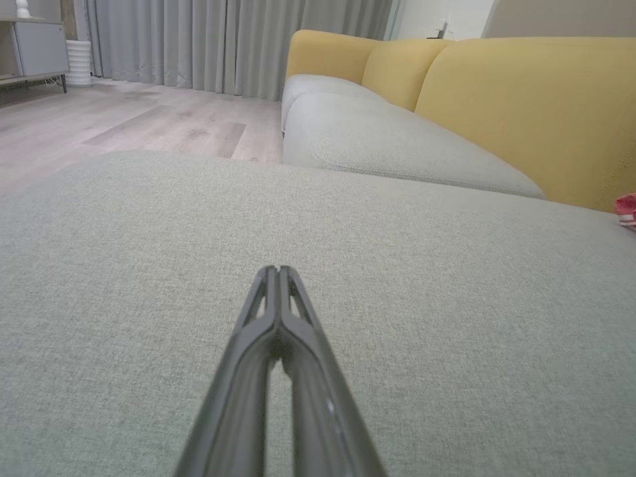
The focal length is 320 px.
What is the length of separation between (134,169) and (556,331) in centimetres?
44.5

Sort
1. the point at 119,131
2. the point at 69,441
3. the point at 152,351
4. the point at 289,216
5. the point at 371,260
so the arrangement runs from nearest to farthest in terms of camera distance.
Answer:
the point at 69,441, the point at 152,351, the point at 371,260, the point at 289,216, the point at 119,131

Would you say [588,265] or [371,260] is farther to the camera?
[588,265]

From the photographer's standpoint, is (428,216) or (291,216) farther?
(428,216)

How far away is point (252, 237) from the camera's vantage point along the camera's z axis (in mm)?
275

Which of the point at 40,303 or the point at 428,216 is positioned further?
the point at 428,216

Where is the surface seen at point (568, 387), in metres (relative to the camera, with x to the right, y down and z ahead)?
(0.157, 0.093, 0.211)

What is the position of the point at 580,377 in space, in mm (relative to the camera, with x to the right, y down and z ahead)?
(169, 90, 219)

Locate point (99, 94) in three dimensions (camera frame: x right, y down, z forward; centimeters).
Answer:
(-178.0, -118.7, 244.6)

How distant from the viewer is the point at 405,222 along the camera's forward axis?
1.132 ft

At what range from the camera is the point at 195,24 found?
3.09 metres

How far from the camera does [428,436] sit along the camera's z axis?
0.553ft

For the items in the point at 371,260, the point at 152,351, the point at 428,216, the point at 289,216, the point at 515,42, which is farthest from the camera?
the point at 515,42

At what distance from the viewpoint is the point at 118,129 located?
5.618 feet

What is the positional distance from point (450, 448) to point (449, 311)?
0.323 ft

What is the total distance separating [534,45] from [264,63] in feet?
9.57

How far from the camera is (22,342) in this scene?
15.5 cm

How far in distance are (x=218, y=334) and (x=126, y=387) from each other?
56 millimetres

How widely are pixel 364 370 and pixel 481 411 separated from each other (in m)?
0.07

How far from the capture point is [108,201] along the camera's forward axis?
0.961ft

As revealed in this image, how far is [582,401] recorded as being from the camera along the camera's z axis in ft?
0.67

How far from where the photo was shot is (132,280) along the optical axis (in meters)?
0.21

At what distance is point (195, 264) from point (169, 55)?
12.425ft
